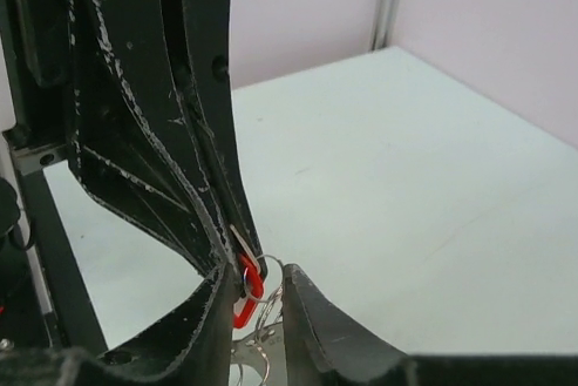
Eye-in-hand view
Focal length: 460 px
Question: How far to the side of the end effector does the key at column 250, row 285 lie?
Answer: 0.1 in left

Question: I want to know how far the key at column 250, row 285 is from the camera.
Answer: About 6.7 in

